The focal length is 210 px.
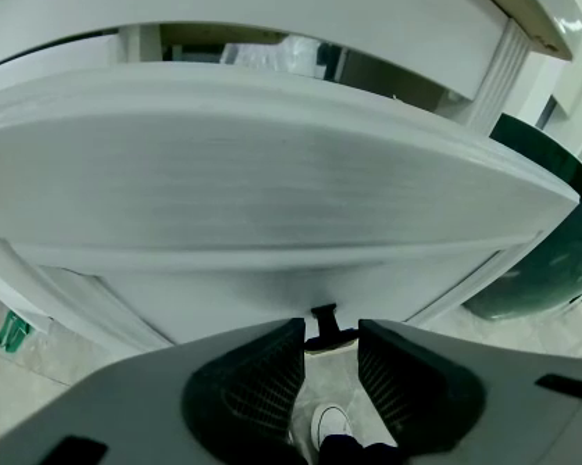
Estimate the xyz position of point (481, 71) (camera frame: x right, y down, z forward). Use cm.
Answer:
(15.9, -14.1, 10.4)

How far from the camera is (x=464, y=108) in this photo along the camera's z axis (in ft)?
0.442

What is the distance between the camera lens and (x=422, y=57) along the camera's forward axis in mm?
104

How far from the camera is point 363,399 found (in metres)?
0.465

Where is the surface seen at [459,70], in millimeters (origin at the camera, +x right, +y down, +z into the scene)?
(132, -134, 107)

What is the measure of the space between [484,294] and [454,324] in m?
0.159

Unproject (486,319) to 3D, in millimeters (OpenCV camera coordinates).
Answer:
(772, 379, 593)

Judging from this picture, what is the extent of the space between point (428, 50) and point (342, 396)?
68.7 cm

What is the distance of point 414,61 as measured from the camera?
0.107m

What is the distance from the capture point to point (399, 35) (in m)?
0.095

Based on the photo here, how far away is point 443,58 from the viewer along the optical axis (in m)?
0.103

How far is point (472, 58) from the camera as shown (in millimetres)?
98

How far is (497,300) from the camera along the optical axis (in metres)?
0.523

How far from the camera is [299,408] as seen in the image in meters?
0.450
